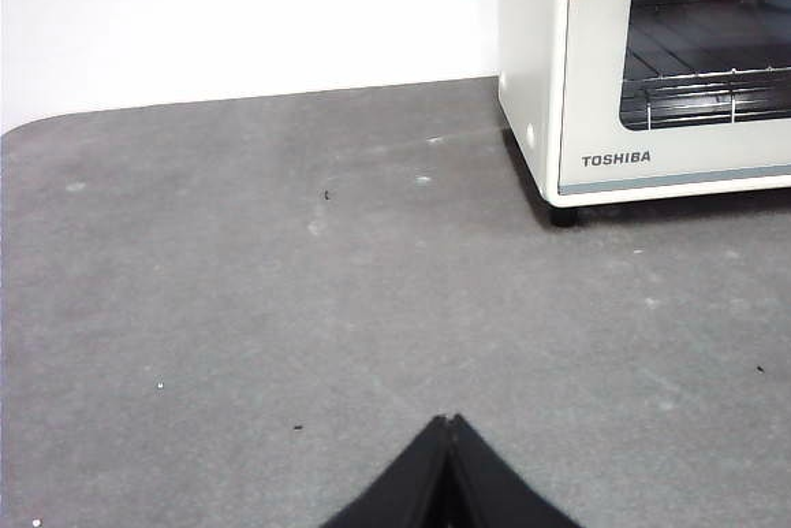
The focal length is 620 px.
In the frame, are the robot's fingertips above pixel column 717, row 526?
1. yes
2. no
1
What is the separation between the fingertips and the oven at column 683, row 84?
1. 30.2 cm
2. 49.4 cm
1
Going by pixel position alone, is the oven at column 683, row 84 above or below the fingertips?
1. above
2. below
1
